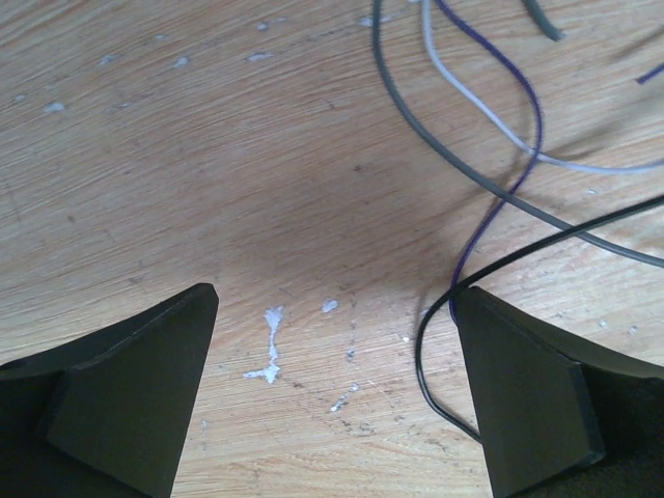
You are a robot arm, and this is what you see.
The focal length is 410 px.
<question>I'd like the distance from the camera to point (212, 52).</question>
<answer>Point (212, 52) sits about 5.3 in away.</answer>
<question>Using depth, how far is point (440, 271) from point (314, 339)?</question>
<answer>2.3 in or so.</answer>
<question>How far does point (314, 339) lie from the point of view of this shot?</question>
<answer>6.7 in or so.</answer>
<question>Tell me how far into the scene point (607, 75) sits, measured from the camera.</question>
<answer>Roughly 4.8 in.</answer>
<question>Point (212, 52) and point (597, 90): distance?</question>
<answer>It comes to 4.8 in.</answer>
